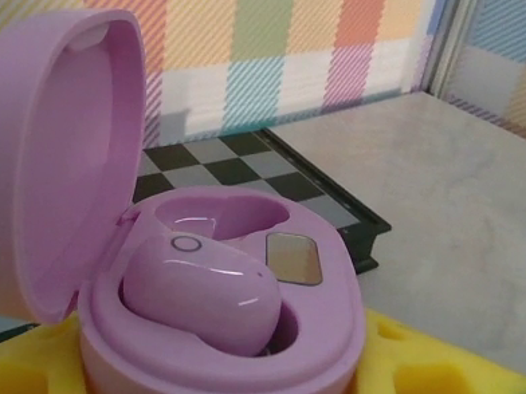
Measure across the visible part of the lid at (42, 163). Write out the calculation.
True span ≈ 3.7 cm
Opposite edges: (16, 316), (70, 11)
Span in the image = √((70 − 16)² + (316 − 11)²) = 310 px
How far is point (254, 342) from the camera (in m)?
0.064
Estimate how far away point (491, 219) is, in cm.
52.6
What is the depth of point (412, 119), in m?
0.727
